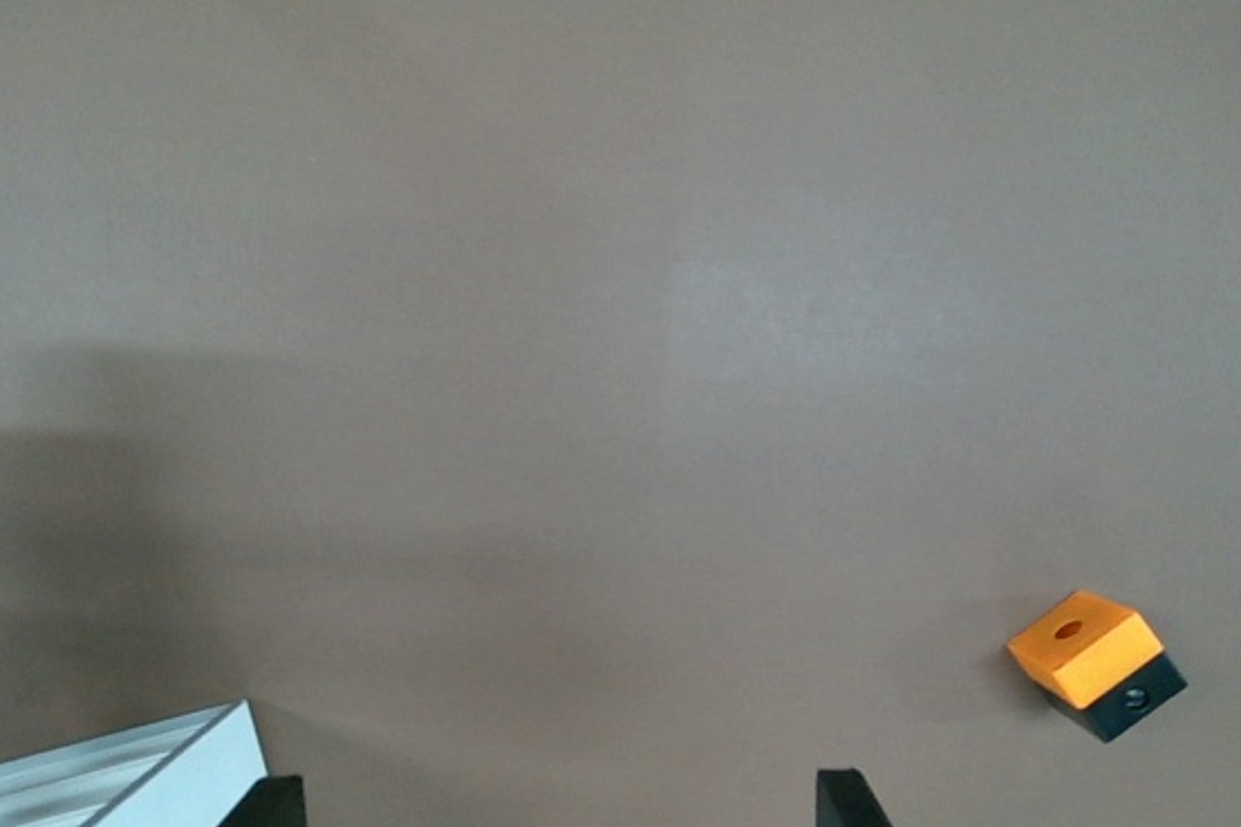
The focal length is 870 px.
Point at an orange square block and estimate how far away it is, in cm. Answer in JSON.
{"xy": [1089, 644], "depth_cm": 59.8}
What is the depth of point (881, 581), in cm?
65.9
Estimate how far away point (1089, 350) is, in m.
0.645
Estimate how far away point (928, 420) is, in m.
0.649
